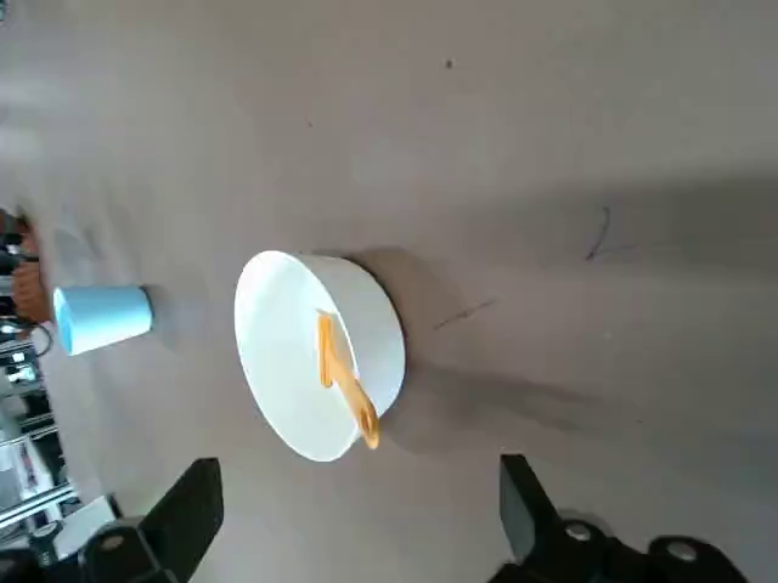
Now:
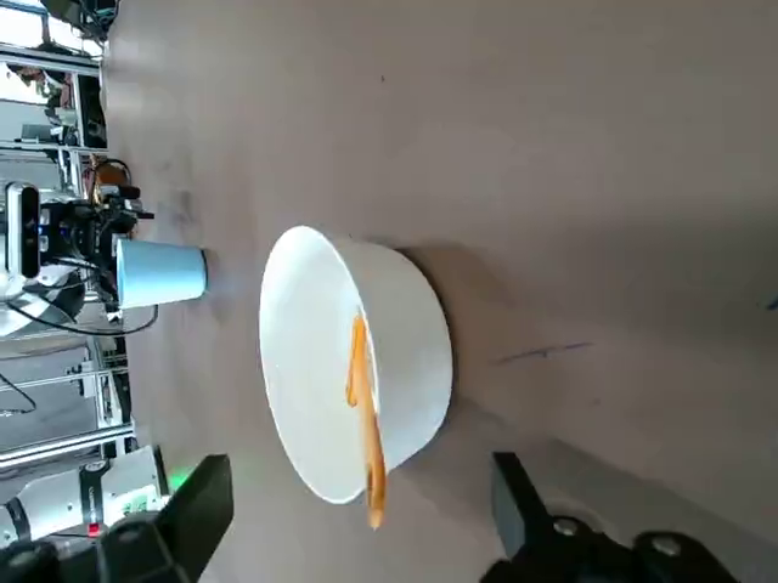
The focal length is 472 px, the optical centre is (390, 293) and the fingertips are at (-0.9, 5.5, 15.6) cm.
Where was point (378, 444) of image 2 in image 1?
[366, 395]
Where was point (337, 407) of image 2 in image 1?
[315, 390]
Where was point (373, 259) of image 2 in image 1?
[335, 267]
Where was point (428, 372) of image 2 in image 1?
[387, 345]
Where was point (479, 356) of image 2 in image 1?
[422, 327]
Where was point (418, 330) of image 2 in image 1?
[375, 315]
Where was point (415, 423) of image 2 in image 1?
[383, 387]
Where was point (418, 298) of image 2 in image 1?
[371, 291]
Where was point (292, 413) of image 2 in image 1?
[276, 403]
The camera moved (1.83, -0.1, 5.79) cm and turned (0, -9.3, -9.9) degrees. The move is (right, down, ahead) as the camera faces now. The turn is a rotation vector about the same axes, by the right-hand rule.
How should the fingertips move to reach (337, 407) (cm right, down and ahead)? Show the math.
Same point in image 1: (315, 390)
Lens distortion: small
Without the rotation = (315, 390) rotated by (0, 9.3, 9.9) degrees = (377, 381)
Parallax in x = 377 - 337 = 40 px
Pixels from centre = 377 - 390 = -13 px
Depth = (focal length * move right - pixels from centre * move ahead) / parallax = (472 * 1.83 - (-13) * 5.79) / 40 = (863.76 - (-75.27)) / 40 = 939.03 / 40 = 23.5 cm
Right of the camera = (x - centre x) * depth / focal length = (337 - 390) * 23.5 / 472 = -2.6 cm
Down from the camera = (y - centre y) * depth / focal length = (407 - 293) * 23.5 / 472 = 5.7 cm
From the fingertips = (right, down, depth) - fingertips = (-2.6, 5.7, 23.5) - (-0.9, 5.5, 15.6) = (-1.7, 0.2, 7.9) cm
If I closed now, would that point be between the fingertips? no
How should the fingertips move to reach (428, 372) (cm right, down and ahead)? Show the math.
Same point in image 1: (387, 345)
Lens distortion: small
Without the rotation = (387, 345) rotated by (0, 9.3, 9.9) degrees = (455, 351)
Parallax in x = 455 - 428 = 27 px
Pixels from centre = 455 - 390 = 65 px
Depth = (focal length * move right - pixels from centre * move ahead) / parallax = (472 * 1.83 - 65 * 5.79) / 27 = (863.76 - 376.35) / 27 = 487.41 / 27 = 18.1 cm
Right of the camera = (x - centre x) * depth / focal length = (428 - 390) * 18.1 / 472 = 1.5 cm
Down from the camera = (y - centre y) * depth / focal length = (372 - 293) * 18.1 / 472 = 3.0 cm
From the fingertips = (right, down, depth) - fingertips = (1.5, 3.0, 18.1) - (-0.9, 5.5, 15.6) = (2.4, -2.5, 2.5) cm
If I closed now, would that point be between the fingertips? no
